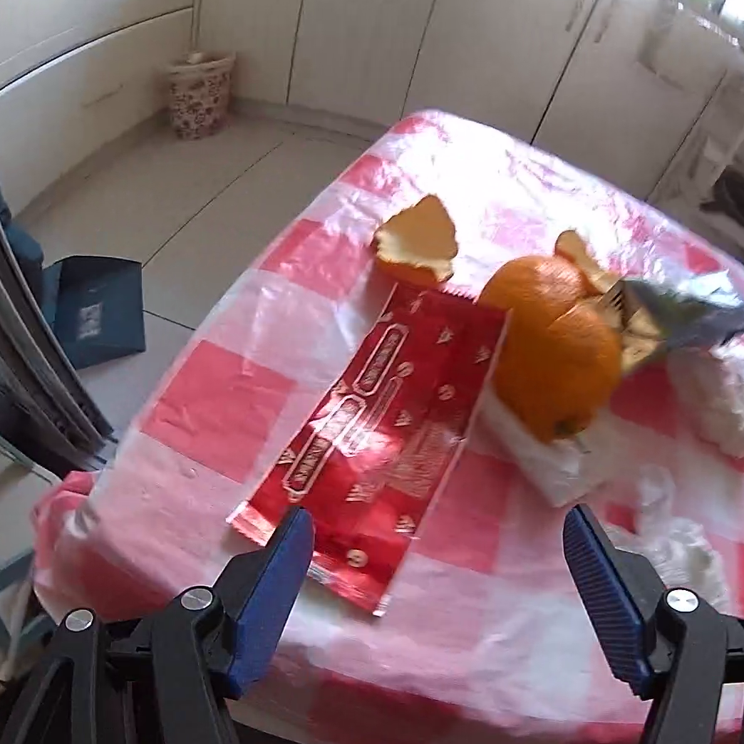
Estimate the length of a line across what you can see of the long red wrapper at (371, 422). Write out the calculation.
Actual span ≈ 6.5 cm
Endpoints: (326, 394), (449, 471)
Span in pixels = sqrt((449 - 326)^2 + (471 - 394)^2) = 145 px
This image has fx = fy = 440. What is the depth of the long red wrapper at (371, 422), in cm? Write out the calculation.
Depth = focal length * actual span / span in pixels = 440 * 6.5 / 145 = 19.7 cm
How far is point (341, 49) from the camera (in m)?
0.898
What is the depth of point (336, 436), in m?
0.184
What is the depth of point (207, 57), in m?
0.877
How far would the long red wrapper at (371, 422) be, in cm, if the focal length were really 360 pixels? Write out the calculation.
Depth = focal length * actual span / span in pixels = 360 * 6.5 / 145 = 16.1 cm
